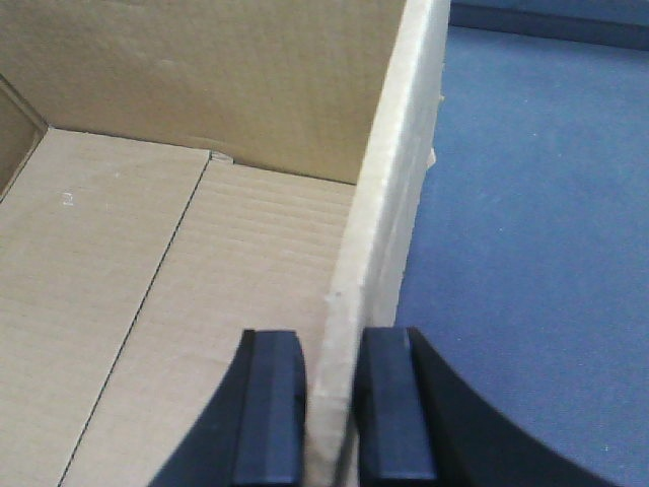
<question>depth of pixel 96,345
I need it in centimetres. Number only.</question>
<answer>30.8</answer>
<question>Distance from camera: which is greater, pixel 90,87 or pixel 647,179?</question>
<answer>pixel 647,179</answer>
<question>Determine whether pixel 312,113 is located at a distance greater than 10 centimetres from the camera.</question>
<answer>Yep</answer>
